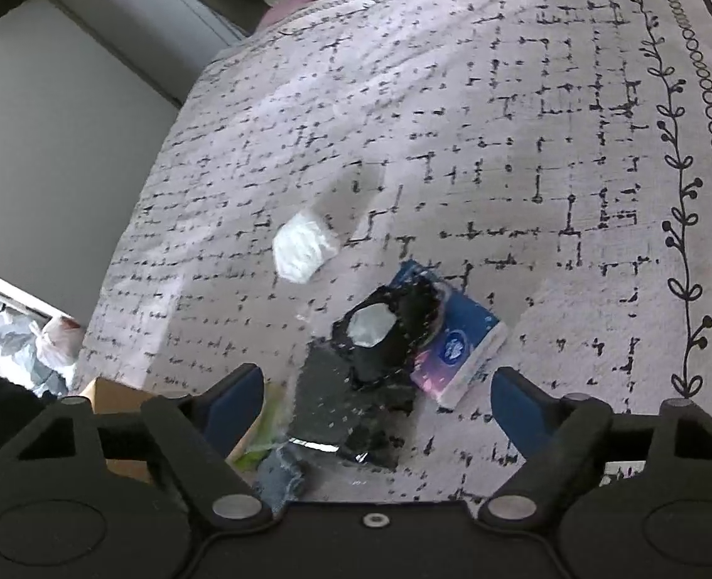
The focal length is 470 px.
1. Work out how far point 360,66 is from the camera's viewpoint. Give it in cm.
44.0cm.
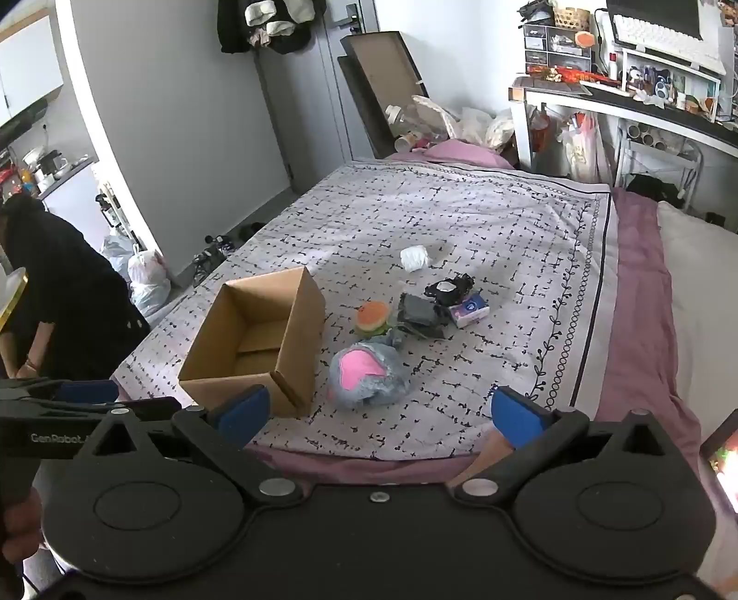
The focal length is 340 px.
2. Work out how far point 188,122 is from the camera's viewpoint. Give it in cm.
131.7cm.
